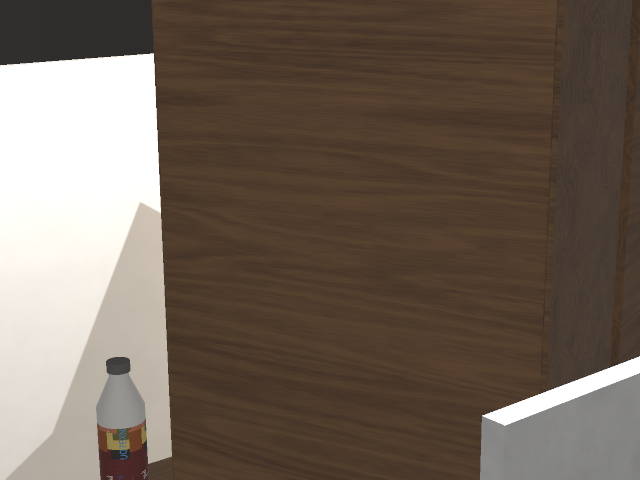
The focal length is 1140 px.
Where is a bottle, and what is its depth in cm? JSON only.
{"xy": [121, 426], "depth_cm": 142.4}
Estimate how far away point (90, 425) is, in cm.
175.2
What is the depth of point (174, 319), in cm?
121.4
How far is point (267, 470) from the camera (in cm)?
119.9
